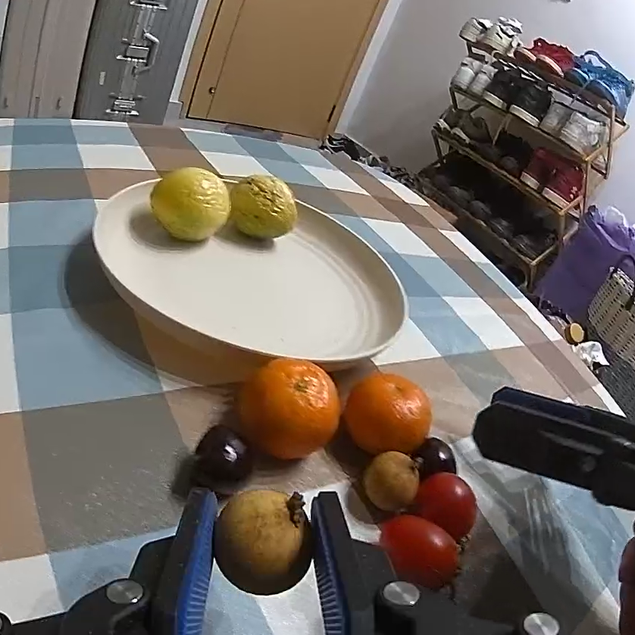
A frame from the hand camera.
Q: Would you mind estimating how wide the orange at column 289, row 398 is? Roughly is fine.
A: 4 cm.
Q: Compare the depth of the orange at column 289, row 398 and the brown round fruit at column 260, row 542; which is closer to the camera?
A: The brown round fruit.
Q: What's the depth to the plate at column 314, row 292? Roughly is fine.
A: 30 cm.
